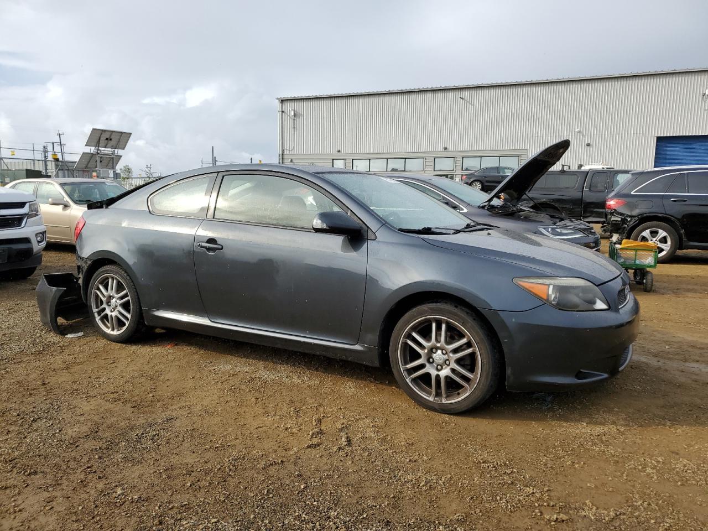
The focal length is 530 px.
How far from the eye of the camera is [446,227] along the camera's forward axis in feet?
12.6

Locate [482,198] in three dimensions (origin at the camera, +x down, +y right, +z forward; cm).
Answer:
(-97, 185, 759)

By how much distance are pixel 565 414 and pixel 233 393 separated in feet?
6.94

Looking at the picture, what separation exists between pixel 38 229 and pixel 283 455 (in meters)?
5.87

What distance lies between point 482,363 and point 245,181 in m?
2.21

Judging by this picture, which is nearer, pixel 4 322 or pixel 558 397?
pixel 558 397

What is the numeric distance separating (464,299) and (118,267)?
2.95 meters

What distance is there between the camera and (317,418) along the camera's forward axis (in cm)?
314

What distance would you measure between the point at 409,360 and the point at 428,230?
899 millimetres

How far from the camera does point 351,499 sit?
234 centimetres

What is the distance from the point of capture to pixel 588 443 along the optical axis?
286 cm

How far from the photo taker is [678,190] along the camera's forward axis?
9031 millimetres

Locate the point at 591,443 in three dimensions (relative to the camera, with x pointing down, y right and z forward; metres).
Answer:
(0.97, 1.29, 2.86)

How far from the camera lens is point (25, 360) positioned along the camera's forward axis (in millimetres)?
4086

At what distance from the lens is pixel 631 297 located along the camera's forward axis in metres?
3.50

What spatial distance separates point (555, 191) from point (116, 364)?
11959 mm

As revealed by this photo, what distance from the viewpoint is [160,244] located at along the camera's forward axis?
4.14m

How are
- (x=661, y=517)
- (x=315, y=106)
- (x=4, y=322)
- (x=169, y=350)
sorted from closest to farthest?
1. (x=661, y=517)
2. (x=169, y=350)
3. (x=4, y=322)
4. (x=315, y=106)

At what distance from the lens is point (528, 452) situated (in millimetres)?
2760

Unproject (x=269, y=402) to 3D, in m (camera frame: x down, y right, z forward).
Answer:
(0.88, -0.54, 3.36)

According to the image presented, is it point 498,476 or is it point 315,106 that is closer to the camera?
point 498,476

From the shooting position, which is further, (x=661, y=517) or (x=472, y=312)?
(x=472, y=312)

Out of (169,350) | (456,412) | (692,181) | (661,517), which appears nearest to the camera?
(661,517)
